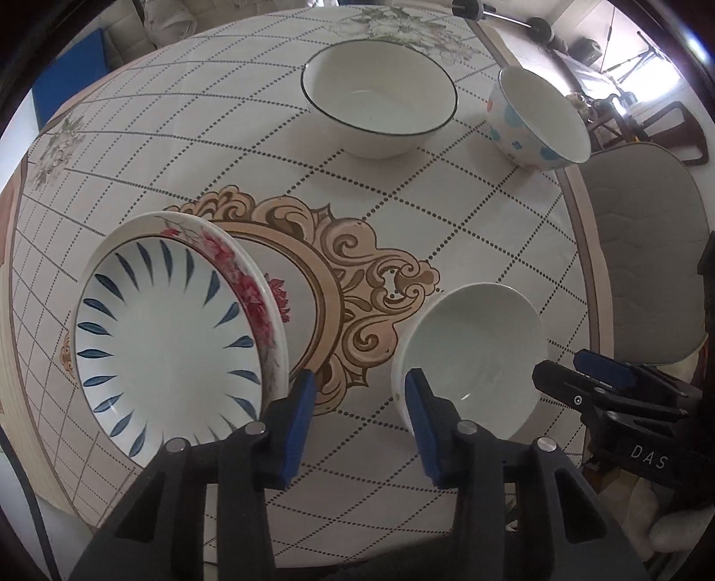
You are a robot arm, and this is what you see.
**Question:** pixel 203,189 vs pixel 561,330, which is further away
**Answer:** pixel 561,330

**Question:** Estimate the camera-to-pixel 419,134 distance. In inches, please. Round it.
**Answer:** approximately 6 in

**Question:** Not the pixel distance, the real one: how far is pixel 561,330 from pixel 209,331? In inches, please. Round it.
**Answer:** approximately 12 in

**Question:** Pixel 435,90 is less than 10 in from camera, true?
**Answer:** yes

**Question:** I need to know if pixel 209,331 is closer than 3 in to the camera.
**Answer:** no

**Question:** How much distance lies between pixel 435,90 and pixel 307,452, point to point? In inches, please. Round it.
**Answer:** approximately 12 in

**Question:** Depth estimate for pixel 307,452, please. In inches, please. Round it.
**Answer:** approximately 8 in

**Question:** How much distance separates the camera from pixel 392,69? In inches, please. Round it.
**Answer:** approximately 7 in

